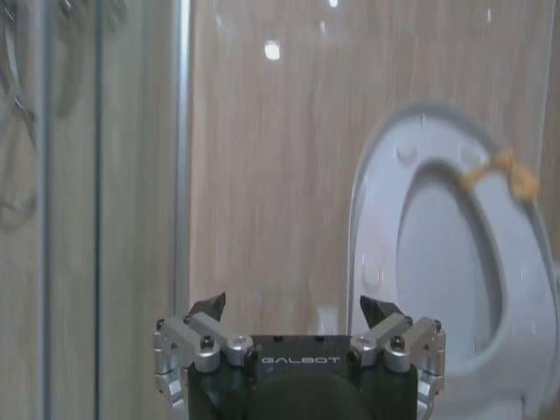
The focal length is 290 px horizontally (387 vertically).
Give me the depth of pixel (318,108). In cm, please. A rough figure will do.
Approximately 84 cm.

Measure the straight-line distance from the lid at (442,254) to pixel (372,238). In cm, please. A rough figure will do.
Approximately 17 cm.

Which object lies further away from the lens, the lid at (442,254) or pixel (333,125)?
Pixel (333,125).

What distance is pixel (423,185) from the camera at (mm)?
Approximately 594 mm.

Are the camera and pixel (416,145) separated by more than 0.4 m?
Yes.

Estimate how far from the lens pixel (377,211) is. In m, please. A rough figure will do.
Approximately 0.55 m.

